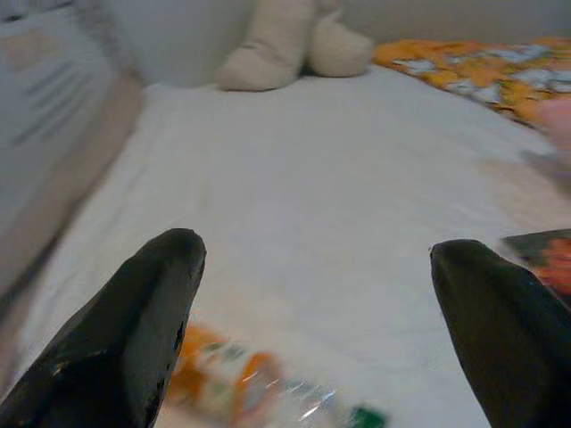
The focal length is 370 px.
<question>How far does the camera sit from point (160,291), in cm? Round it.</question>
<answer>It's about 7cm away.</answer>
<question>Tell me whether point (289,176) is closer to the camera than point (343,46). (yes/no)</question>
<answer>yes</answer>
<question>does point (36,342) sit closer to the lens than point (207,357) does
(yes/no)</question>
<answer>no</answer>
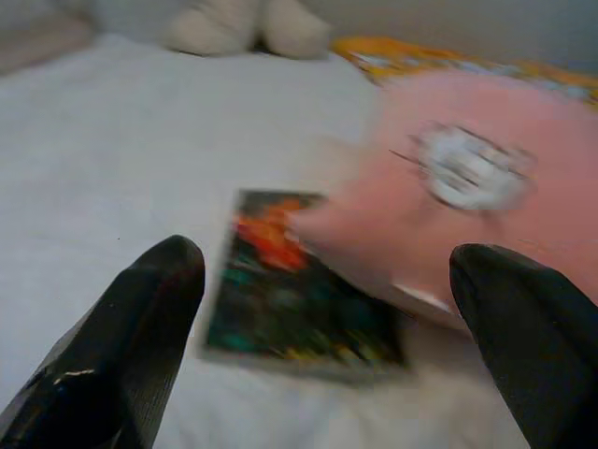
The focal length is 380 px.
<question>How far does the camera sit from the dark book @ (299,291), in cm? Round it.</question>
<answer>It's about 29cm away.</answer>
<question>does the pink pillow @ (467,187) sit closer to the lens than point (516,369) does
(yes/no)</question>
<answer>no</answer>
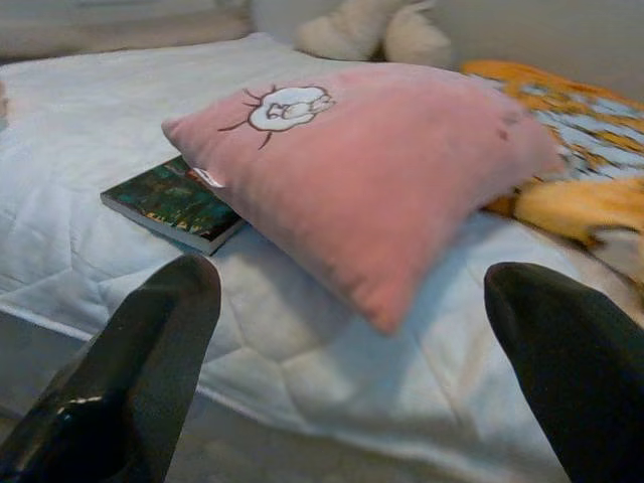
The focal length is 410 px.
<question>How far does the camera sit from the pink pillow @ (372,170), in cm? Round it.</question>
<answer>It's about 27cm away.</answer>
<question>does point (393,121) sit closer to the lens than point (585,347) does
(yes/no)</question>
<answer>no</answer>
